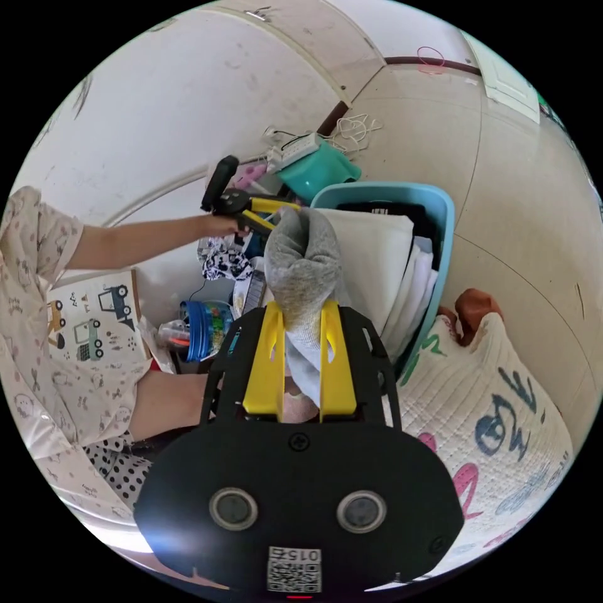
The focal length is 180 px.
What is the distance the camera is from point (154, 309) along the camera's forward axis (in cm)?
120.7

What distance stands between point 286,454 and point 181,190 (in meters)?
1.435

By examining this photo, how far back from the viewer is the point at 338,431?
0.047 m

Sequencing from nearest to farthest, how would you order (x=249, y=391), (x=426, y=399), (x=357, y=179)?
1. (x=249, y=391)
2. (x=426, y=399)
3. (x=357, y=179)

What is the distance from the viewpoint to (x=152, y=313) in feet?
3.973

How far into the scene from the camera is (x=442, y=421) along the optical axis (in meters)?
0.162

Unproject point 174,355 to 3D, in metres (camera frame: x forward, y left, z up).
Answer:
(1.227, 1.093, -0.411)

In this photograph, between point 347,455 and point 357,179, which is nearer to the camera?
point 347,455

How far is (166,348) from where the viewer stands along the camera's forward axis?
3.816ft

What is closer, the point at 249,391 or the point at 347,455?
the point at 347,455

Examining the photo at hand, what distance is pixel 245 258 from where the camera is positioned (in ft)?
3.072

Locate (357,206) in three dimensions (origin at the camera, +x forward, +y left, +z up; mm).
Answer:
(603, -203, 386)

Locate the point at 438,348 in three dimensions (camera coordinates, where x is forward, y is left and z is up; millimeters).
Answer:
(267, -250, -78)

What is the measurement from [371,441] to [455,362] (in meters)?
0.291

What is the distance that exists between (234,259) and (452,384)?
99.9cm

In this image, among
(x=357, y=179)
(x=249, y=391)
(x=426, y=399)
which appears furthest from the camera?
(x=357, y=179)

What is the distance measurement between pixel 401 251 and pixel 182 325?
1.372 meters

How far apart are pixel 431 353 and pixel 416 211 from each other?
0.474 m

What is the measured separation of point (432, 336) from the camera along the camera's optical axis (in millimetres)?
309

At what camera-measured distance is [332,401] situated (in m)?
0.062

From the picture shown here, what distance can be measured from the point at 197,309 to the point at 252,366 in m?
1.356

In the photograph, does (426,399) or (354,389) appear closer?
(354,389)

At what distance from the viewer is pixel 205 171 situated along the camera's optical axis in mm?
872
